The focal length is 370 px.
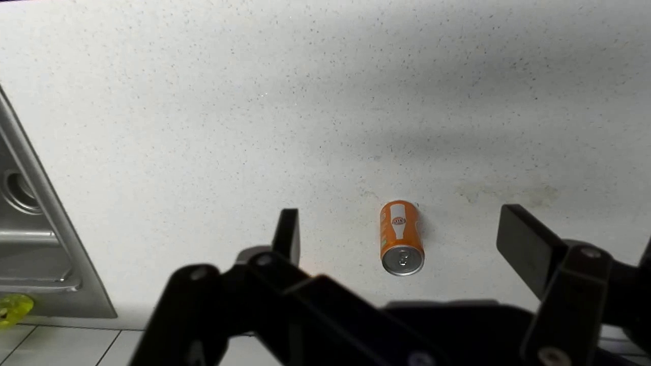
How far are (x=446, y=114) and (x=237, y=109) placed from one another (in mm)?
273

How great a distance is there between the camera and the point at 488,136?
1.565 feet

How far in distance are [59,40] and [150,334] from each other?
557 millimetres

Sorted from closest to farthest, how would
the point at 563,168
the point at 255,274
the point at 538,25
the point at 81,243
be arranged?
the point at 255,274, the point at 538,25, the point at 563,168, the point at 81,243

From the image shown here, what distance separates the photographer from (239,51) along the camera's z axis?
46.6 cm

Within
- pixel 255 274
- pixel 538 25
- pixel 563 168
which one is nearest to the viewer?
pixel 255 274

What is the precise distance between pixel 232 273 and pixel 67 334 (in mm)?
873

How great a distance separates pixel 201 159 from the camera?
54.9 cm

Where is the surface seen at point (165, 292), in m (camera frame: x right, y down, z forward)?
(-0.044, 0.030, 0.102)

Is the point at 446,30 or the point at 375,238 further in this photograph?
the point at 375,238

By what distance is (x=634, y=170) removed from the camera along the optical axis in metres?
0.475

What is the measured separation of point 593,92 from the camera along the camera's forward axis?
1.431 feet

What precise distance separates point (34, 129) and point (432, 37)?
585mm

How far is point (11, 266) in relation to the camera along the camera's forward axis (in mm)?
747

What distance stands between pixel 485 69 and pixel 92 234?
674 mm

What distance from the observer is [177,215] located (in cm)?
60.7

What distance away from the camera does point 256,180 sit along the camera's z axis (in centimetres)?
55.2

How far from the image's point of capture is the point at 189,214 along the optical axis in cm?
60.2

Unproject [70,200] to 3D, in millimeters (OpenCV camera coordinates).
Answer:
(-430, 27, 623)

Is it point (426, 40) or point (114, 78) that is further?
point (114, 78)

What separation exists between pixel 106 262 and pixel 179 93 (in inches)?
15.05

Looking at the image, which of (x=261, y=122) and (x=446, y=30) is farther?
(x=261, y=122)

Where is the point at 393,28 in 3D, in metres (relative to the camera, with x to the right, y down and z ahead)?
(0.076, -0.179, 0.431)
